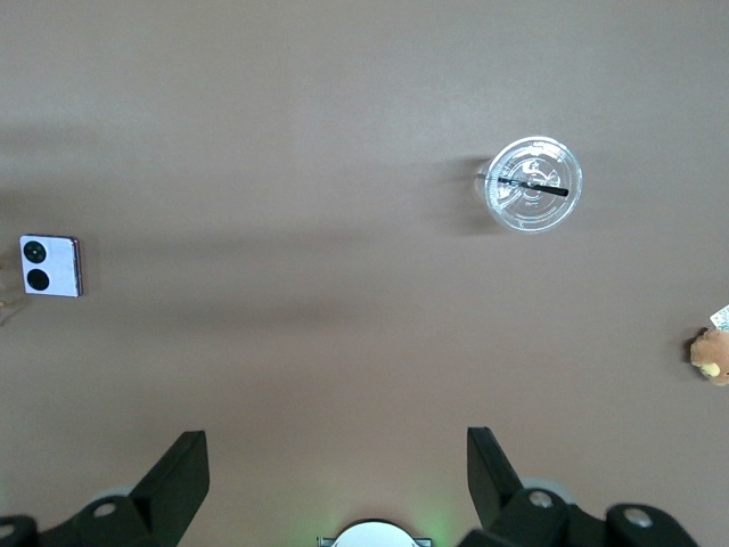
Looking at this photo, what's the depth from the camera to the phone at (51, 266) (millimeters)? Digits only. 607
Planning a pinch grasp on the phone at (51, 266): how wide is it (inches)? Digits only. 3.1
